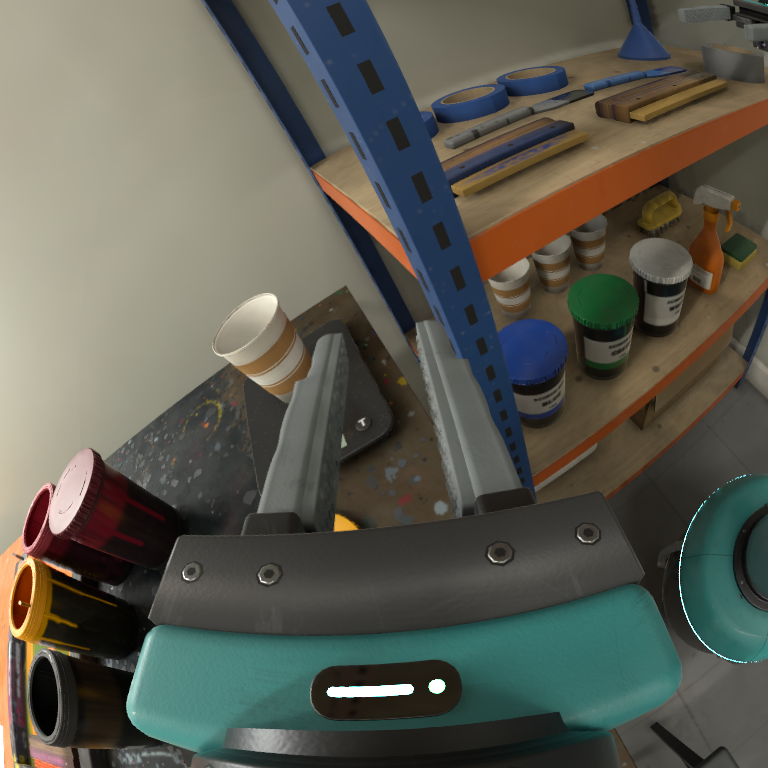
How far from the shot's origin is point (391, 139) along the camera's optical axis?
0.191m

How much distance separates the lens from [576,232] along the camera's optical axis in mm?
679

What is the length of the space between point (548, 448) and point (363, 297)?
1.517 feet

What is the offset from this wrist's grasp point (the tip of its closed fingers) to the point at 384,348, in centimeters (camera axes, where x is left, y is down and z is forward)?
(-0.2, -2.7, 30.9)

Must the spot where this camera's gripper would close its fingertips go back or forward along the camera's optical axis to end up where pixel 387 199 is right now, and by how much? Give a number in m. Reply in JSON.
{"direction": "forward", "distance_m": 0.061}

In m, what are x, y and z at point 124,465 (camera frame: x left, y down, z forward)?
(0.470, 0.148, 0.585)

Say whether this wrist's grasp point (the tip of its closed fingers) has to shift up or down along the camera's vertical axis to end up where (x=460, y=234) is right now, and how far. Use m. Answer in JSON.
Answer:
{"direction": "up", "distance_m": 0.085}

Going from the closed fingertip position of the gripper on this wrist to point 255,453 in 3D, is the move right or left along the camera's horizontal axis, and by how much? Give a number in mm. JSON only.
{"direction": "left", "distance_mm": 150}

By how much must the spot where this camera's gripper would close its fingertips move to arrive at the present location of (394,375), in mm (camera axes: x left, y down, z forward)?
(-13, 7, 275)

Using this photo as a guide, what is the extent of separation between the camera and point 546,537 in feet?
0.181

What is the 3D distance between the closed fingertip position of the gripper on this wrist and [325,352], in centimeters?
3.0

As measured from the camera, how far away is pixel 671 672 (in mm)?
30

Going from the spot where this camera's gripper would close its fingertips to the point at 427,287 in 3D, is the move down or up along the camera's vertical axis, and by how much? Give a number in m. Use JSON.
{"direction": "up", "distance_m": 0.056}

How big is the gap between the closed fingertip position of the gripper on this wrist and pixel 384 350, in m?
0.308

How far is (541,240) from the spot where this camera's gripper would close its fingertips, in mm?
193

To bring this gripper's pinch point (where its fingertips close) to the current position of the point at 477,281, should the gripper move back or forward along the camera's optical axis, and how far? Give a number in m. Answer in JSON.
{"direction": "forward", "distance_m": 0.111}

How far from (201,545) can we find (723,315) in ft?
2.808

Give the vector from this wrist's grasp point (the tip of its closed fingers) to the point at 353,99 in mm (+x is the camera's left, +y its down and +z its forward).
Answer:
(15, -135, 2)

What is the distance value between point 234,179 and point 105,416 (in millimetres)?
584

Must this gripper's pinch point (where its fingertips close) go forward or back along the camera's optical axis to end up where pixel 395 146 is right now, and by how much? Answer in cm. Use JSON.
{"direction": "forward", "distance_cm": 2.7}
